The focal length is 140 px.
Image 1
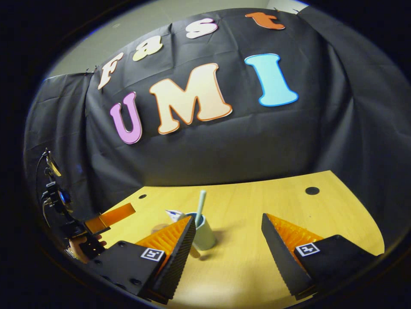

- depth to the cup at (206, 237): 10 inches
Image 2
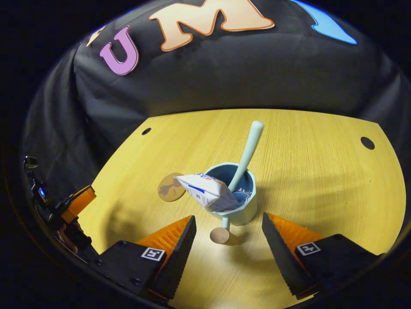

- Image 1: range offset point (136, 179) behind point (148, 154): 5 inches
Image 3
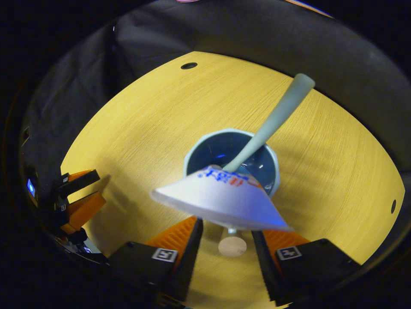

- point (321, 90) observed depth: 9 inches
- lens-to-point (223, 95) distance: 11 inches
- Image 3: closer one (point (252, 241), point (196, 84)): point (252, 241)
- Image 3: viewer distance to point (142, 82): 15 inches
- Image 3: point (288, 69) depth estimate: 10 inches
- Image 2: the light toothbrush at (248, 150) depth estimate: 6 inches
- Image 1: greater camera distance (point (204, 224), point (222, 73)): point (222, 73)
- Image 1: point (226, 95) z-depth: 21 inches
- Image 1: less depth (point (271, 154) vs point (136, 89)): point (271, 154)
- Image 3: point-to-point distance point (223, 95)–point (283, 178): 9 inches
